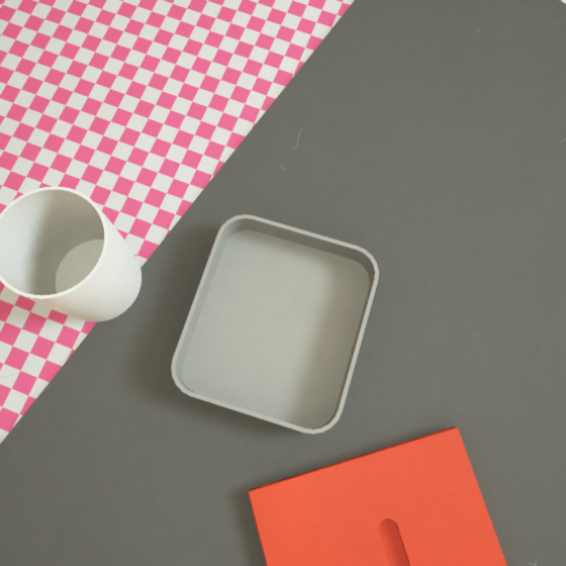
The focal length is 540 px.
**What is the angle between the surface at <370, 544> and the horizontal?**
0°

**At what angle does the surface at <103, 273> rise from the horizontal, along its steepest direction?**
90°

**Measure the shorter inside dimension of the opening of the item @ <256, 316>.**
0.091 metres

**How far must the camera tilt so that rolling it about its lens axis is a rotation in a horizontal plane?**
14°

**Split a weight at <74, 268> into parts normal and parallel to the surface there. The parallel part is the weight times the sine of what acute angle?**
0°

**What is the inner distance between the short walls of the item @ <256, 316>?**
0.104 metres

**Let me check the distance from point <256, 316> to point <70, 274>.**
0.115 metres

